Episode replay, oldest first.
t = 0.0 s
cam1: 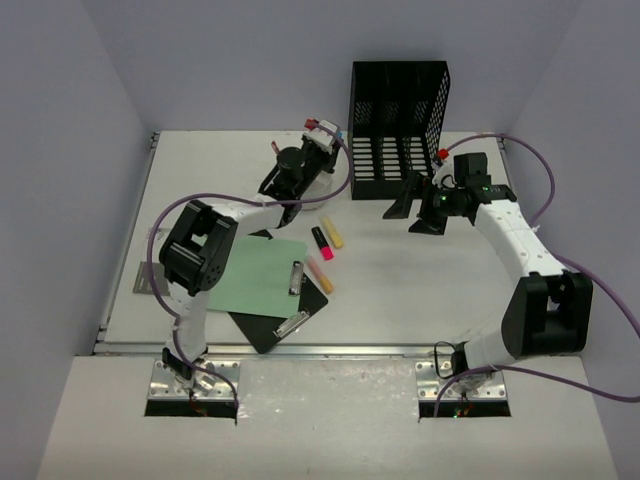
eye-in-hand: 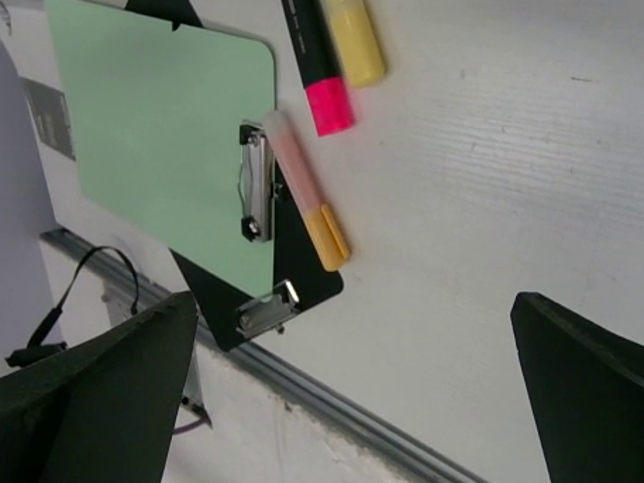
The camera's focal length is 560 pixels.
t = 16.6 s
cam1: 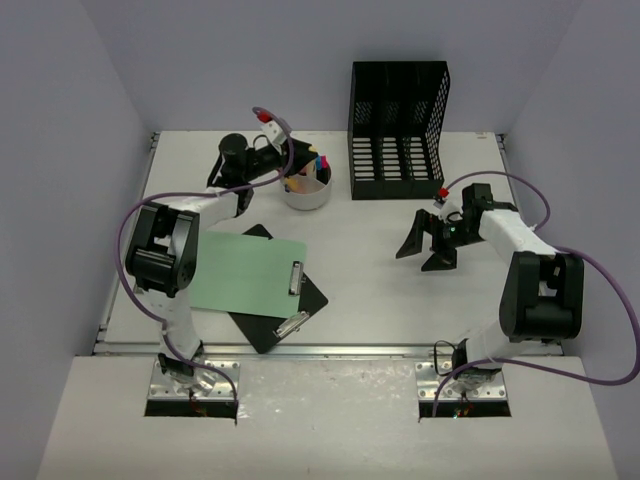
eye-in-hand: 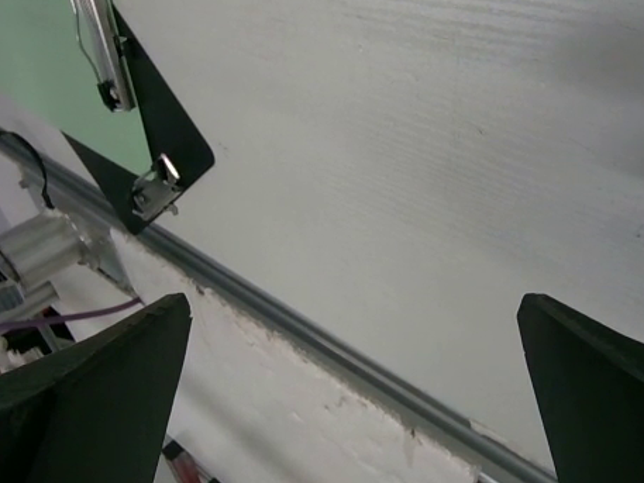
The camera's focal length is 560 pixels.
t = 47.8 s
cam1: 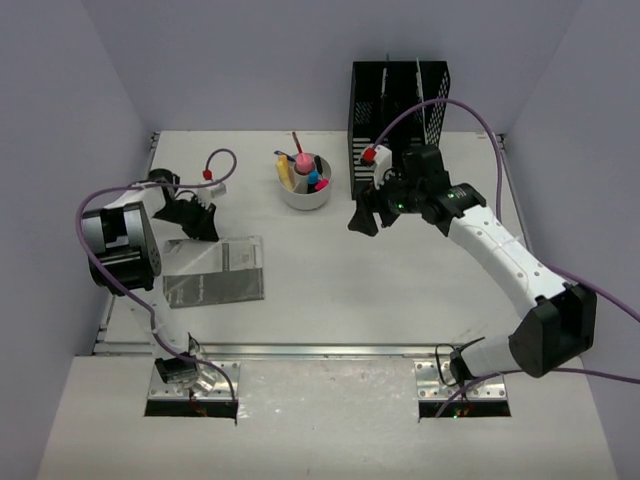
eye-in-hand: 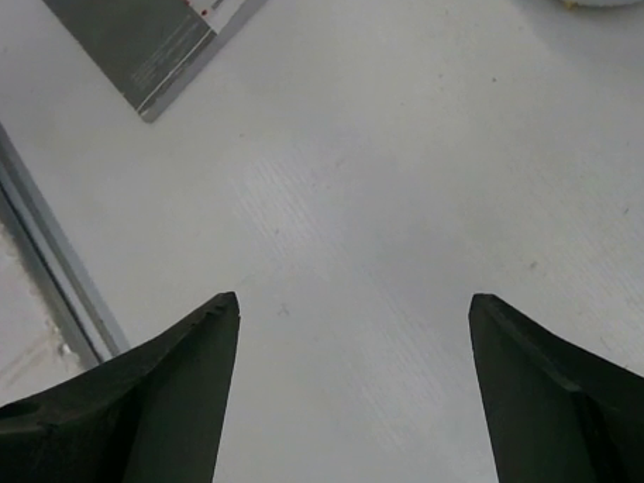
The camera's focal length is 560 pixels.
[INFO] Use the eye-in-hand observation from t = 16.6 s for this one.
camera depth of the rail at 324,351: 38.6 centimetres.
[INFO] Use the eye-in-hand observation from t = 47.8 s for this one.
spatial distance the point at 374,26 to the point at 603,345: 25.6 centimetres.
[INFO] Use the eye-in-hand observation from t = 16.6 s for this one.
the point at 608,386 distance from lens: 9.5 centimetres.
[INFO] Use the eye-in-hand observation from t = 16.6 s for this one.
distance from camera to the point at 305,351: 40.3 centimetres.
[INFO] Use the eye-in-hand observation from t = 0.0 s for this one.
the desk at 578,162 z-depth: 25.7 centimetres.
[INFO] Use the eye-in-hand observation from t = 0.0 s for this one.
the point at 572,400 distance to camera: 10.6 centimetres.
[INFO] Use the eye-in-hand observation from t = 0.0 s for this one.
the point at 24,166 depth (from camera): 79.7 centimetres.
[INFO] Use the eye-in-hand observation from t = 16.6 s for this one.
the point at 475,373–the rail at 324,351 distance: 13.1 centimetres.
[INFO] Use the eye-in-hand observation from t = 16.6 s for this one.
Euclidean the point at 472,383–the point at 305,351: 14.7 centimetres.
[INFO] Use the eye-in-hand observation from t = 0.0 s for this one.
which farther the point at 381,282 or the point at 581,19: The point at 381,282.
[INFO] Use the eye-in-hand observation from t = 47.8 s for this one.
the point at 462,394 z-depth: 34.9 centimetres.
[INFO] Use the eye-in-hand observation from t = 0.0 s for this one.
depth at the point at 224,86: 42.0 centimetres.
